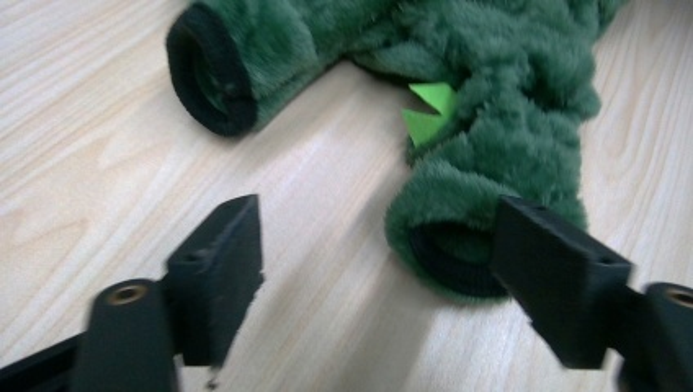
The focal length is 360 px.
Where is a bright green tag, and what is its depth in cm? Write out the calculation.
Position in the image: (437, 93)
Opposite edges: (402, 115), (451, 115)
Size in the image = 451 - 402 = 49 px
Physical size: about 1.8 cm
Distance from the camera = focal length * physical size / size in the image = 360 * 1.8 / 49 = 13.2 cm
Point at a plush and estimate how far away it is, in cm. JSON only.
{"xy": [500, 48], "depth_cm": 13.0}
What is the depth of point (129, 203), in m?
0.132
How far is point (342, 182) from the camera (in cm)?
14.4
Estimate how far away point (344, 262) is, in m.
0.129
